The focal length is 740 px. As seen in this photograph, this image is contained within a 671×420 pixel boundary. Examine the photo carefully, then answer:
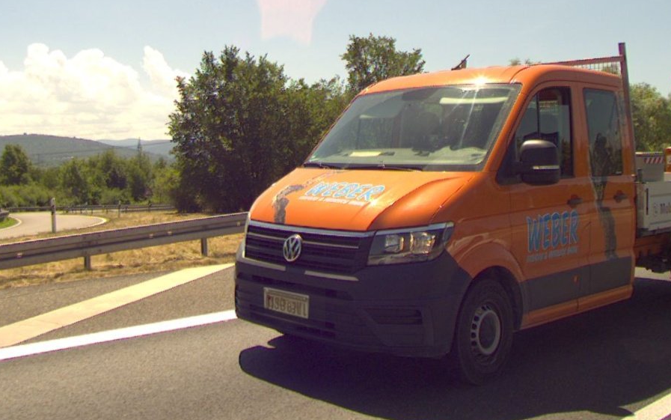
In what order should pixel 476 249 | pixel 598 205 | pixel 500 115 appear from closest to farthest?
pixel 476 249 < pixel 598 205 < pixel 500 115

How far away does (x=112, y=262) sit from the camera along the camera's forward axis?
10.0 m

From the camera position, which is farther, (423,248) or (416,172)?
(416,172)

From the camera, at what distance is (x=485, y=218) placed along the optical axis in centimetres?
524

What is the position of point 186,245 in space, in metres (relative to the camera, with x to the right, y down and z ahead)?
(-2.32, 0.53, 11.46)

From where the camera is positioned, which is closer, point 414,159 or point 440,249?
point 440,249

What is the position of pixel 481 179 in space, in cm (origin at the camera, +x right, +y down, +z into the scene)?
(101, -22, 537)

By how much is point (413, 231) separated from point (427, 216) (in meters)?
0.14

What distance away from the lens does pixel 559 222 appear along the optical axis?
589cm

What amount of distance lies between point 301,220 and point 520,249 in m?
1.65

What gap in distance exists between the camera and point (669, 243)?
28.4 ft

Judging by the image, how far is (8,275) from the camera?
900cm

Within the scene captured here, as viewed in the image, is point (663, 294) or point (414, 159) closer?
point (414, 159)

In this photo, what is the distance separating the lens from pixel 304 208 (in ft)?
19.5

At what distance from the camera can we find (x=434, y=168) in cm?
567

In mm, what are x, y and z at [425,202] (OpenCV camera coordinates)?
(609, -53, 5243)

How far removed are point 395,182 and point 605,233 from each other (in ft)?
6.53

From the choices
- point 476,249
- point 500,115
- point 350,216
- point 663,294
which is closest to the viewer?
point 476,249

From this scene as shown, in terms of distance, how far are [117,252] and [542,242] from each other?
23.0 ft

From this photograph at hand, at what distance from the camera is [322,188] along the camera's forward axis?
603cm

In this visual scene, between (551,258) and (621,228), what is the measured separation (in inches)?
45.2

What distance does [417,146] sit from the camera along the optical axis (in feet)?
21.1

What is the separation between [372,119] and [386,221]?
1.90 metres
